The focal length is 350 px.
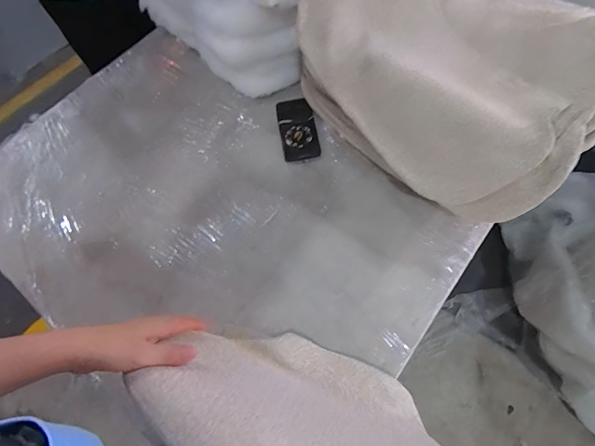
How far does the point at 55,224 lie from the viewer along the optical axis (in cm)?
76.5

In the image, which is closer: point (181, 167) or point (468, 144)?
point (468, 144)

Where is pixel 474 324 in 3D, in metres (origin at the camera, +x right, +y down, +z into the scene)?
(0.647, 0.369, 1.246)

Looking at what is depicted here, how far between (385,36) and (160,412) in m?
0.611

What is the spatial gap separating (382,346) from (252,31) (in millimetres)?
645

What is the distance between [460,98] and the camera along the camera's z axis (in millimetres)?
502

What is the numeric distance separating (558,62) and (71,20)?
3.760 feet

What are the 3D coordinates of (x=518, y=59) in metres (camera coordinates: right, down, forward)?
(0.356, -0.262, 0.542)

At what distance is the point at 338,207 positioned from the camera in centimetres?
69.2

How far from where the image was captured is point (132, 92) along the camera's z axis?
936 millimetres

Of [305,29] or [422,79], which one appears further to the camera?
[305,29]

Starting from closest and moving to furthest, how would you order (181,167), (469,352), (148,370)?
(148,370) → (181,167) → (469,352)

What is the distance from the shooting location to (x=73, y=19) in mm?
987

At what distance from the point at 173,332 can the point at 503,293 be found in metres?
1.236

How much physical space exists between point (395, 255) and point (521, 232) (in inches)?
34.67

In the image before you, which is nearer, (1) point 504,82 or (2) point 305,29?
(1) point 504,82

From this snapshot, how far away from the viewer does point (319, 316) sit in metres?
0.611

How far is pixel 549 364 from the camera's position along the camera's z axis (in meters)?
1.074

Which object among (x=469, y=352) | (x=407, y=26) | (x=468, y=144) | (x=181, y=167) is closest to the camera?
(x=468, y=144)

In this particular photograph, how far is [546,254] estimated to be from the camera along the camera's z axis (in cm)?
111.7

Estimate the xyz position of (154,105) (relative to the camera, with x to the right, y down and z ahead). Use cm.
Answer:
(-35.9, -29.9, 92.1)

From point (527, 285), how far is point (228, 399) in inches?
44.47

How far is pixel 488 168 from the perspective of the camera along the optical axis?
19.76 inches
